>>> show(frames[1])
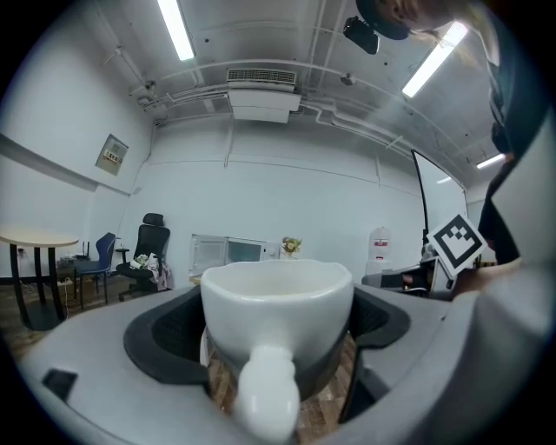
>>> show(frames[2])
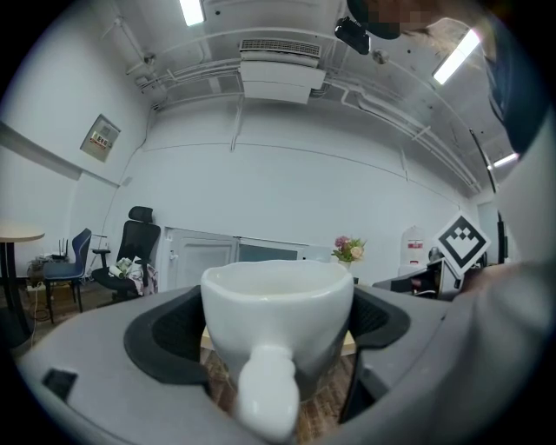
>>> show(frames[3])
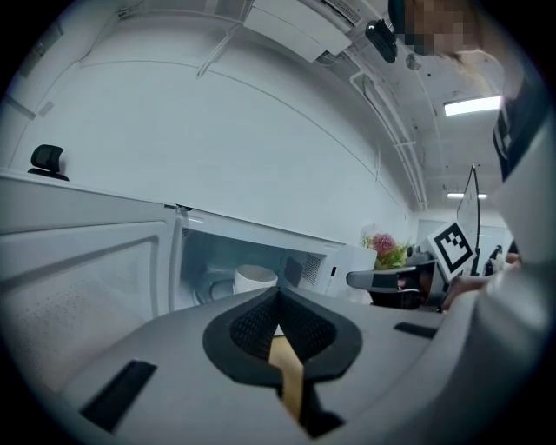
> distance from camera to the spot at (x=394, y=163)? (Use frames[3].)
233 cm
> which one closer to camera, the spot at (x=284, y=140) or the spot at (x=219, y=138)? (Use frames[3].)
The spot at (x=219, y=138)
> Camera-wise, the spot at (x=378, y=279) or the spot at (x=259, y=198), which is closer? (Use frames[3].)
The spot at (x=378, y=279)
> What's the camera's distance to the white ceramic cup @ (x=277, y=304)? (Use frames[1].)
6 cm
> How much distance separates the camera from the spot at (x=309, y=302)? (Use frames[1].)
6 cm
